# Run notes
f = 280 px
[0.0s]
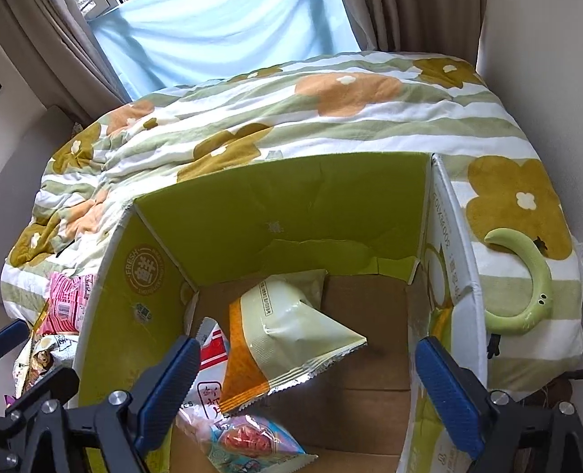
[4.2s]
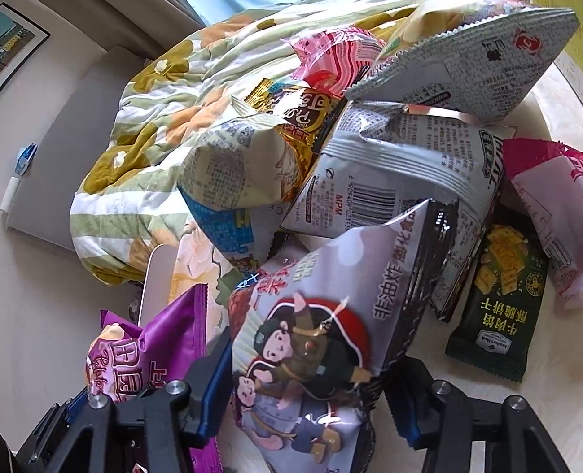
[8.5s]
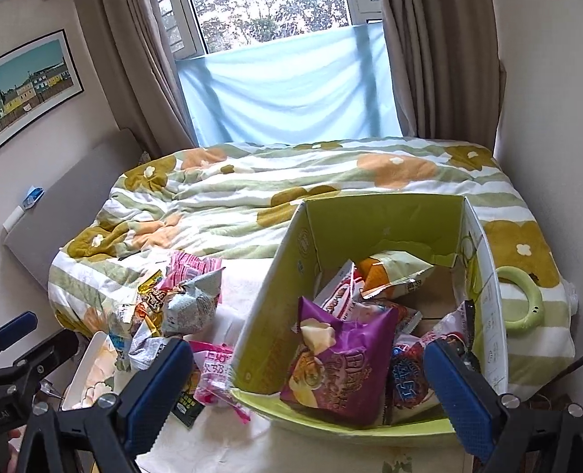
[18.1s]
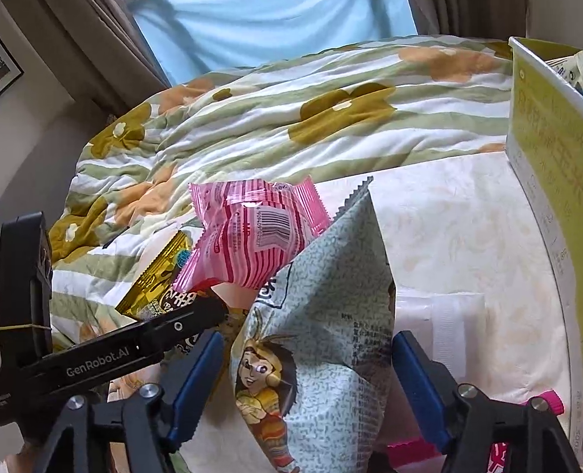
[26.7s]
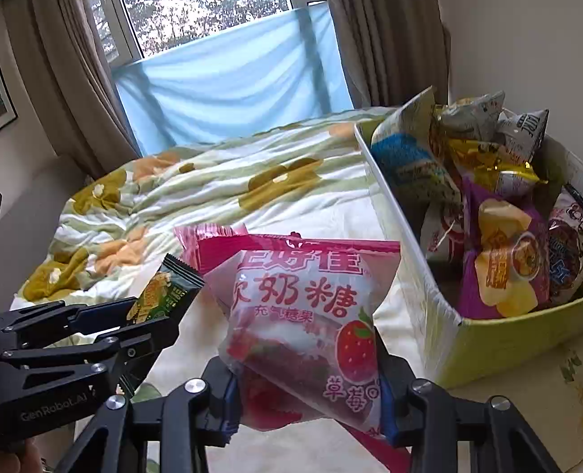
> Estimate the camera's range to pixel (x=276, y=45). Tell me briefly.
Maybe 47.1 inches.
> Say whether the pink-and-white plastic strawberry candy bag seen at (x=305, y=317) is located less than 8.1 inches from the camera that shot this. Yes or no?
yes
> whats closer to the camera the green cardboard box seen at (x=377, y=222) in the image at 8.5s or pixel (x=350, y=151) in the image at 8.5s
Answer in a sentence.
Pretty sure it's the green cardboard box seen at (x=377, y=222) in the image at 8.5s.
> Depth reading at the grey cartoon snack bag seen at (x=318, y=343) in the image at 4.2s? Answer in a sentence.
I'd estimate 2.7 inches.
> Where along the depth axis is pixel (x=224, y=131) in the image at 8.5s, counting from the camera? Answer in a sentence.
I'd estimate 64.6 inches.
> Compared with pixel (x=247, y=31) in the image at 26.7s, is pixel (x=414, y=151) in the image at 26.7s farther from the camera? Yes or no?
no
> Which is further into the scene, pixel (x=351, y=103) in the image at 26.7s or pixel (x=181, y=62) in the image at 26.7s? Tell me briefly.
Pixel (x=351, y=103) in the image at 26.7s, by depth.
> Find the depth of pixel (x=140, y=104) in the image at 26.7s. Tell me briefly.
Close to 50.4 inches.
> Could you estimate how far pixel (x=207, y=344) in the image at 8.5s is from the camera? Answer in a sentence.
The depth is 13.4 inches.
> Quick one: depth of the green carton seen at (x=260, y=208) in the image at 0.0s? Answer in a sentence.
That's 8.4 inches.
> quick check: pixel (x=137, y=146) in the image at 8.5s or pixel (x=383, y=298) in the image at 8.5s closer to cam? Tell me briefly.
Pixel (x=383, y=298) in the image at 8.5s, I think.
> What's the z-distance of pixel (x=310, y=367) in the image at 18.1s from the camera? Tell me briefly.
3.3 inches.
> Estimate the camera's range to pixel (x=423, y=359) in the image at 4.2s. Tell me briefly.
4.9 inches.
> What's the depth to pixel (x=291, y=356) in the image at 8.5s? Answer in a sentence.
The depth is 13.2 inches.
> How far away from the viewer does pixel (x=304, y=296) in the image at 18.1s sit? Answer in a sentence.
The depth is 3.5 inches.
